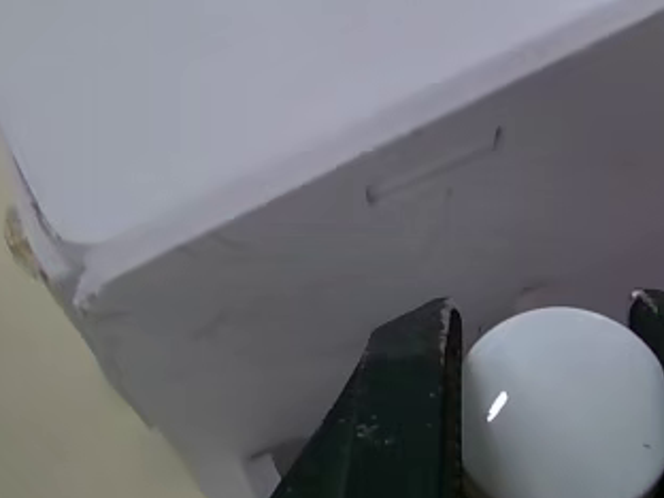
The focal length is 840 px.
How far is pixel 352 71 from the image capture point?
101 mm

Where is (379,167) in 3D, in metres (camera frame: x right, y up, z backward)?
(0.006, 0.009, -0.098)

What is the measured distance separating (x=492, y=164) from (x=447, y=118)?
0.047ft

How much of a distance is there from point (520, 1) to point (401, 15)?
0.050 ft

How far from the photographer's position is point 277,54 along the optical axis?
10.4 centimetres

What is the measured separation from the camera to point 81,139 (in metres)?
0.10

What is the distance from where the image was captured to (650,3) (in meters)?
0.10

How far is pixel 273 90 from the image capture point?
101mm

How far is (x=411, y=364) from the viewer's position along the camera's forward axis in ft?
0.27

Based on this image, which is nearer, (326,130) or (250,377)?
(326,130)

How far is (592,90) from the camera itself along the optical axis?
106 mm

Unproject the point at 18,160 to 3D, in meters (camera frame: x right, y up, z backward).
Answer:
(-0.034, 0.010, -0.099)

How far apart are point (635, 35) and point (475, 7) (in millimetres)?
20

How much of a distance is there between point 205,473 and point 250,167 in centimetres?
6.3

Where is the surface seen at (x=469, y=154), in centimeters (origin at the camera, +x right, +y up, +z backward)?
(1.7, 1.2, -10.4)

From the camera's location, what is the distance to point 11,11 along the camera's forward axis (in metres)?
0.11

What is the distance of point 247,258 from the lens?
99 mm

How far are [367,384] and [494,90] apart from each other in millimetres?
39

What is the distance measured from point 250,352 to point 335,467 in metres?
0.05
